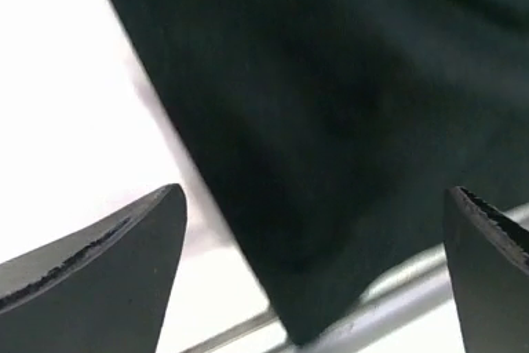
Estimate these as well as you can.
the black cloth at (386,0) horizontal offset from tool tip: right 0.8 inches
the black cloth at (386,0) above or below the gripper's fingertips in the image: above
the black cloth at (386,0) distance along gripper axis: 2.3 inches
